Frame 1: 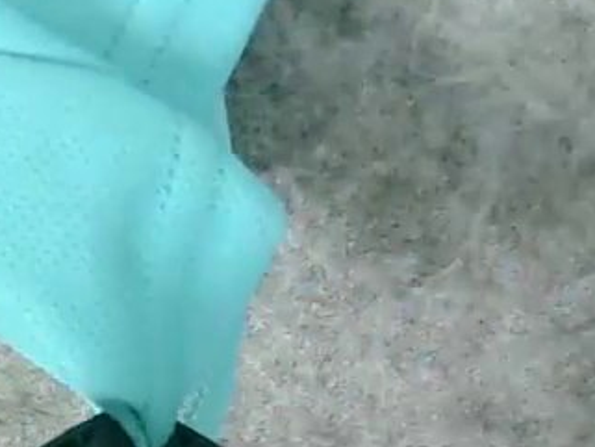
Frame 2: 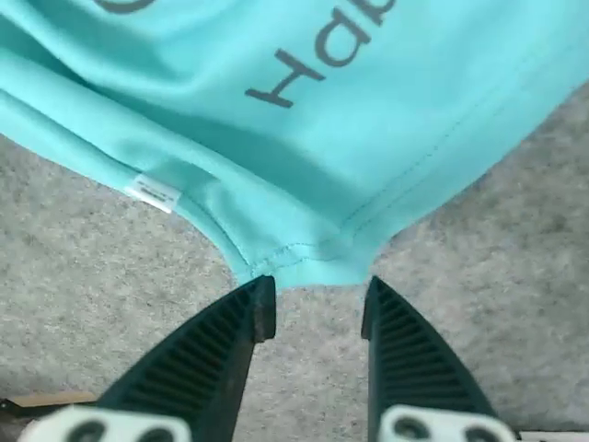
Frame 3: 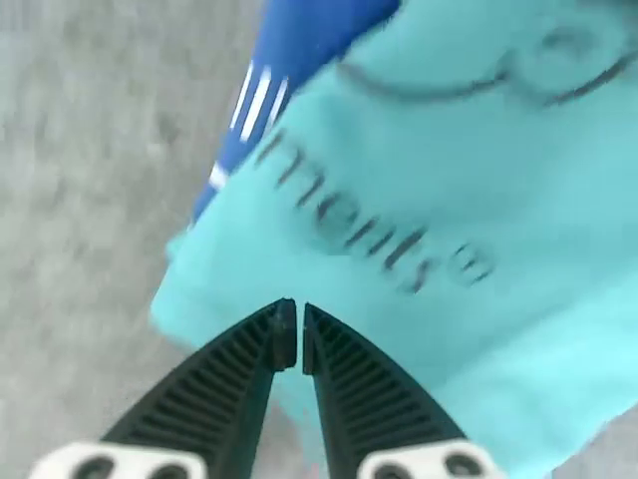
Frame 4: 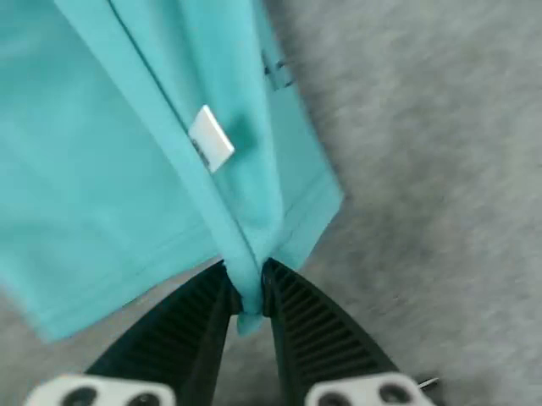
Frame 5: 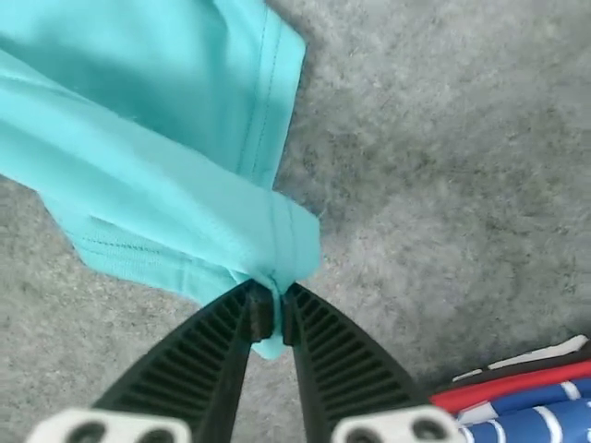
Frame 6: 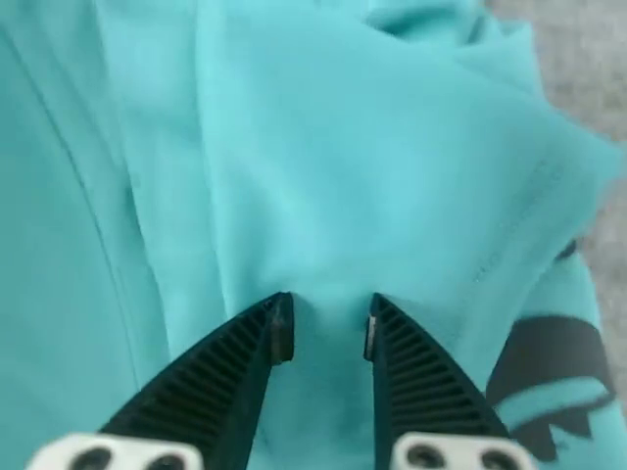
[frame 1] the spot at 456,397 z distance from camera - 22.3 centimeters.
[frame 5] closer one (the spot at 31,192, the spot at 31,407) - The spot at 31,192.
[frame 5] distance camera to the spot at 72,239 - 21.4 centimeters.
